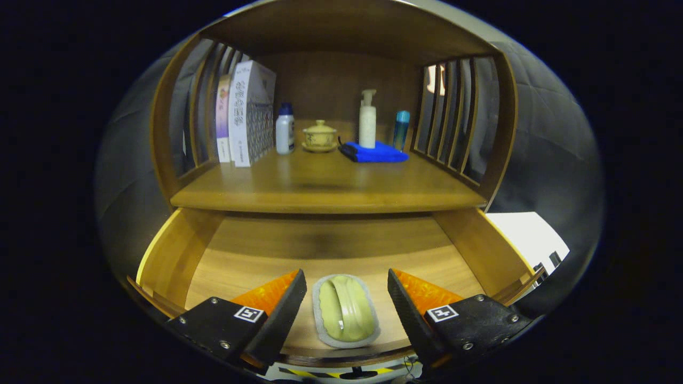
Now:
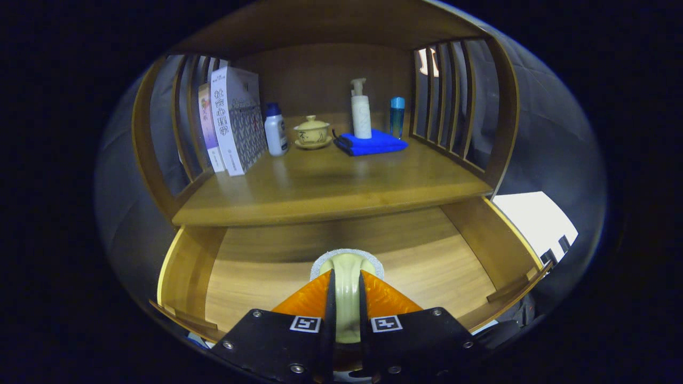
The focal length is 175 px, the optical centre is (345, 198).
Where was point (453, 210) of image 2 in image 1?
[447, 222]
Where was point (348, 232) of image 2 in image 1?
[344, 234]
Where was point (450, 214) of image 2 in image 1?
[444, 225]
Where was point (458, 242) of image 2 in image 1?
[450, 252]
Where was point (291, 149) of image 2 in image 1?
[297, 149]
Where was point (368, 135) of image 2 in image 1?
[372, 145]
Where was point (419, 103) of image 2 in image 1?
[423, 119]
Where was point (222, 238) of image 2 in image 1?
[217, 228]
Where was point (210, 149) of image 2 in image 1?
[219, 139]
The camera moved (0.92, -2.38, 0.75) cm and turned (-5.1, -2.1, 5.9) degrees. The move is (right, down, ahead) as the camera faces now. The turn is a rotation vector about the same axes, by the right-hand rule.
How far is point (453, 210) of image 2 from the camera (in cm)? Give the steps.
In image 1: (447, 222)
Lens distortion: too large to triangulate
Estimated depth ≈ 31.2 cm
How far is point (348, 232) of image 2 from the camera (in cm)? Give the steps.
In image 1: (344, 234)
Lens distortion: small
With the camera's turn undone = (344, 234) rotated by (5.1, 2.1, -5.9) degrees = (353, 218)
Parallax in y = 218 − 232 = -14 px
Pixels from centre = 218 − 198 = 20 px
Depth = (focal length × move down − pixels from centre × move ahead) / parallax = (175 × (-2.38) − 20 × 0.75) / (-14) = (-416.5 − 15) / (-14) = -431.5 / (-14) = 30.8 cm
